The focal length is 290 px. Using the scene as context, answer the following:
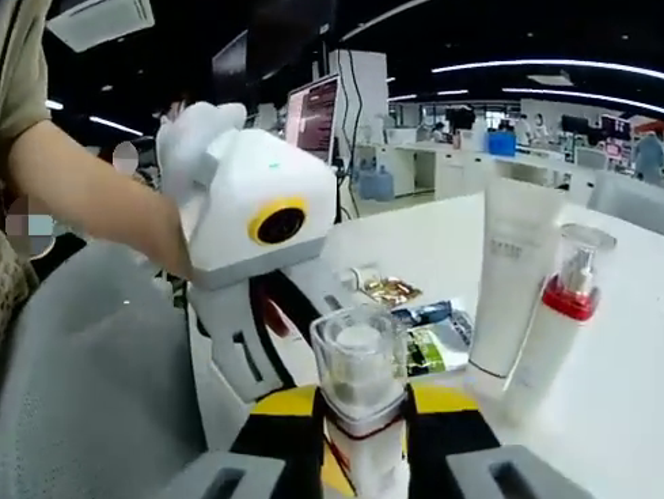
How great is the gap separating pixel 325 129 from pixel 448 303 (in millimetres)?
509

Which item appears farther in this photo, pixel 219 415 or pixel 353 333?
pixel 219 415

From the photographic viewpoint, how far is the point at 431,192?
12.788 feet

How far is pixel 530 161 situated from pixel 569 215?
6.795ft

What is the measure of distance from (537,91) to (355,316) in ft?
20.037

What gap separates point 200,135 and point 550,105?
233.32 inches

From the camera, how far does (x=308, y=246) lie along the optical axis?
5.93 inches

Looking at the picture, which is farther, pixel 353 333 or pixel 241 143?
pixel 241 143

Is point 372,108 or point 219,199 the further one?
point 372,108

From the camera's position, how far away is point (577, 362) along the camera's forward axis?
0.201m

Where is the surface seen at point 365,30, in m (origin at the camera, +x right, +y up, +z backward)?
(0.405, 3.435, -3.484)

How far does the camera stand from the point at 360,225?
685 millimetres

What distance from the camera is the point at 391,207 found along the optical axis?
3.467 metres

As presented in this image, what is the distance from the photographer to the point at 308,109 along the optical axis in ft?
2.390

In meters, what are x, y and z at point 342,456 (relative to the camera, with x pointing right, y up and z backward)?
(0.002, -0.088, -0.099)

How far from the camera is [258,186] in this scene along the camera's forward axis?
0.344ft

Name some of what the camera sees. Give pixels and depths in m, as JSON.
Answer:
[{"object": "red collar", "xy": [569, 299], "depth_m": 0.122}, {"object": "white tube", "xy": [511, 290], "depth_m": 0.166}]

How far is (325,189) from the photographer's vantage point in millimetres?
122
